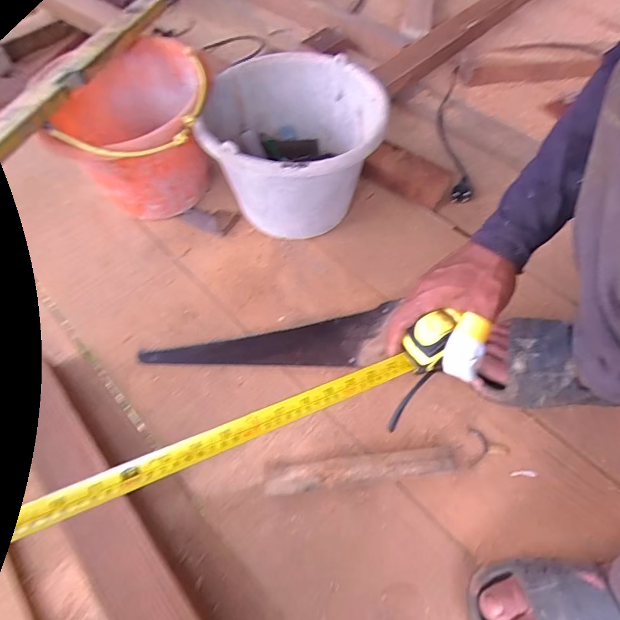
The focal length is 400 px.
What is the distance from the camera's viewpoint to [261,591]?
1.420 ft

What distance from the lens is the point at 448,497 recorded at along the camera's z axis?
48.4 cm

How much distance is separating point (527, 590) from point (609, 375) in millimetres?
241

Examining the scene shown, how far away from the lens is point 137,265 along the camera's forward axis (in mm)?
654

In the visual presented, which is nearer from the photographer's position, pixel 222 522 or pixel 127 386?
pixel 222 522

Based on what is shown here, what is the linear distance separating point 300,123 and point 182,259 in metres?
0.313

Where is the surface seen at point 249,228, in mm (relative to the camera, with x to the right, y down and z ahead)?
(-103, -139, 687)

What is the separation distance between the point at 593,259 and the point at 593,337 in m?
0.118

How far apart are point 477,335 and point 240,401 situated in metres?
0.324

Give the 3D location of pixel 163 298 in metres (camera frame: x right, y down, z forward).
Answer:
(-0.226, -0.018, 0.617)

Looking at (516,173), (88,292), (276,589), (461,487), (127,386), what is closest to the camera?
(276,589)

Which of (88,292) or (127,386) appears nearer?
(127,386)

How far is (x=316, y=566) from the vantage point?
44.4 centimetres

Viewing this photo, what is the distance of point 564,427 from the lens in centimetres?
52.7

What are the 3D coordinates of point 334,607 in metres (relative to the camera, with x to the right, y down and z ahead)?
(0.026, 0.316, 0.425)

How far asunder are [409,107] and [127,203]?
62.3cm

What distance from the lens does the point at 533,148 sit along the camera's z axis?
800 mm

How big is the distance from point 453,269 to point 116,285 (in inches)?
20.15

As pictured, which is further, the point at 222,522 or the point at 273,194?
the point at 273,194

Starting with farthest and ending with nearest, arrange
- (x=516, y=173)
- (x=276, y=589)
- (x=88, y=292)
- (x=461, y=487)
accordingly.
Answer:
1. (x=516, y=173)
2. (x=88, y=292)
3. (x=461, y=487)
4. (x=276, y=589)

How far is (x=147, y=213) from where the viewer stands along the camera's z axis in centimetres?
67.8

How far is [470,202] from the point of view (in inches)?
28.58

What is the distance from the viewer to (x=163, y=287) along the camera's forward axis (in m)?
0.627
